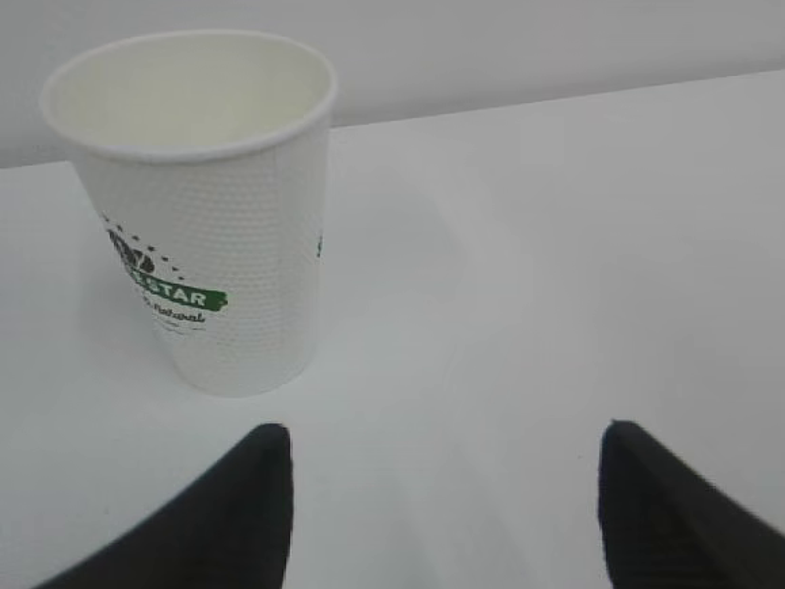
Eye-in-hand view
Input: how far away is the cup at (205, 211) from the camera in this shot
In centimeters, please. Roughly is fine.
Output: approximately 19 centimeters
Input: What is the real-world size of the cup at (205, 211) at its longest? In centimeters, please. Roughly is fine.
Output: approximately 12 centimeters
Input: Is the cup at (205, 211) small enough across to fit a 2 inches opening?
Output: no
